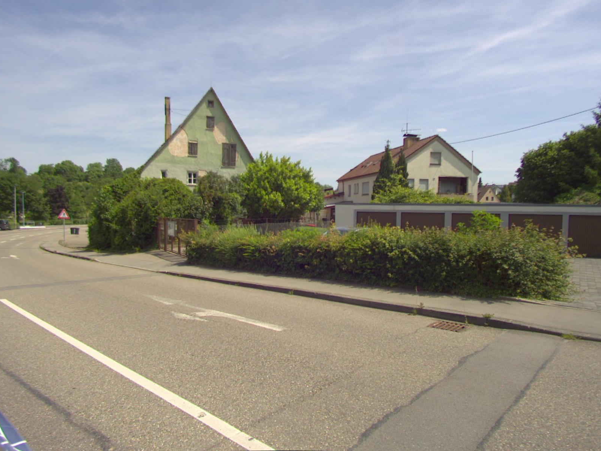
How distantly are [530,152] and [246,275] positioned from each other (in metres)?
24.3

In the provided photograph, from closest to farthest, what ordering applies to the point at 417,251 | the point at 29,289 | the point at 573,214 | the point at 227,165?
the point at 417,251, the point at 29,289, the point at 573,214, the point at 227,165

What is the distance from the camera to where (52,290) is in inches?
354

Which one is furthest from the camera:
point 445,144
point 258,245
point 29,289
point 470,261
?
point 445,144

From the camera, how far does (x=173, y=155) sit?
3020cm

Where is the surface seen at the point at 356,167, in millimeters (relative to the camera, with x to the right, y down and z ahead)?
(7311, -7460, 49997)

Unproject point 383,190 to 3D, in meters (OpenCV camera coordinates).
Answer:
(6.12, -2.54, 28.03)

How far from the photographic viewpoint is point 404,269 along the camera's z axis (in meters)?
8.17

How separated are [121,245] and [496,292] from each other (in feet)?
66.3

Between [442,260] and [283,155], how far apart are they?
21430 millimetres

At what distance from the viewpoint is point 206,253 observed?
13.5m

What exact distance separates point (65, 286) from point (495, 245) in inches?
399

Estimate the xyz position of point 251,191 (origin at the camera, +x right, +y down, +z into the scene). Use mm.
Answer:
(-3437, -2256, 25733)

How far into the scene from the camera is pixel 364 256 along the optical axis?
8823 mm

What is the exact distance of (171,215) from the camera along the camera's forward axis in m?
20.1

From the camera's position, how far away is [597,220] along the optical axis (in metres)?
18.6

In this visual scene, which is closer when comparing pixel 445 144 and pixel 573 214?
pixel 573 214

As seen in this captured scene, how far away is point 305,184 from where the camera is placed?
1062 inches

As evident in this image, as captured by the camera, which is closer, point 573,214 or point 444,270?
point 444,270

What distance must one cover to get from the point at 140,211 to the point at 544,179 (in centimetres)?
2596

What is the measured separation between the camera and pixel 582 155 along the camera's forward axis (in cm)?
2465

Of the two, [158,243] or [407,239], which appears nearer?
[407,239]

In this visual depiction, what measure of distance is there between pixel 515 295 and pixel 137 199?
721 inches
